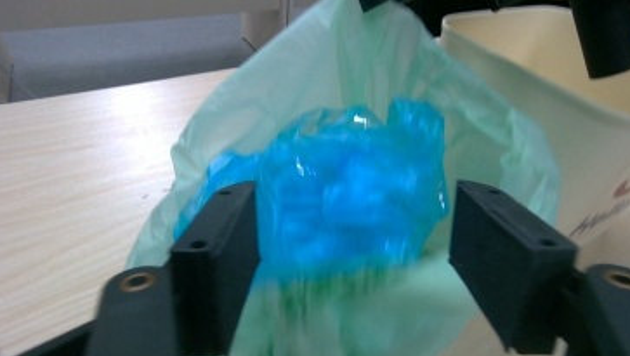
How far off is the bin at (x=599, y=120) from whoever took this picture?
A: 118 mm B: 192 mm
B
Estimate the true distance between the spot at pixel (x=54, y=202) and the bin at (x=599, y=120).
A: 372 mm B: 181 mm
A
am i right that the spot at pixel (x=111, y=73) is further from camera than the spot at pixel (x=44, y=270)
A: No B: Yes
B
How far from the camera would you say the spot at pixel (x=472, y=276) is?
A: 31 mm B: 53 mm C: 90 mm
C
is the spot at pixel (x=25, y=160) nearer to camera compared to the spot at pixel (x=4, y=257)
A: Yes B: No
B
